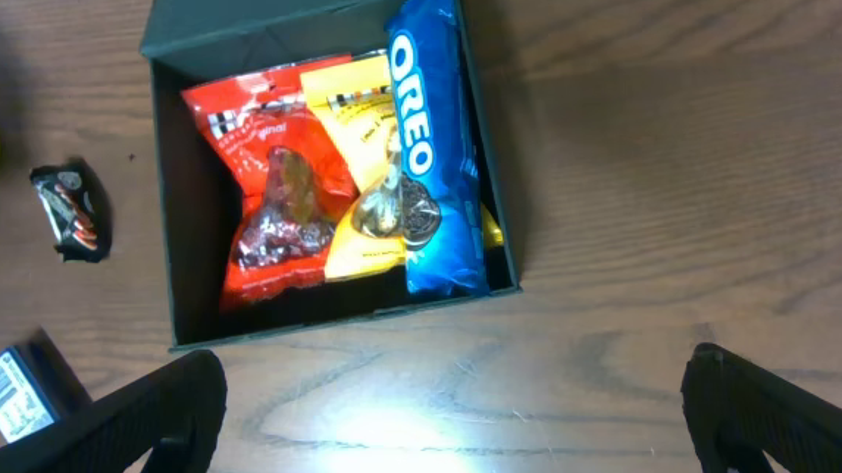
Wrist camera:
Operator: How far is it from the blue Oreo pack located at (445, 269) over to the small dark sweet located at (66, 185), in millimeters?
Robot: 307 mm
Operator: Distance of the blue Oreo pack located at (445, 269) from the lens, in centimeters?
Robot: 24.4 cm
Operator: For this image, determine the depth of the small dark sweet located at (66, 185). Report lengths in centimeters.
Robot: 35.2 cm
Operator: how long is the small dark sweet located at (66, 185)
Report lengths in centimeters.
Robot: 7.8 cm
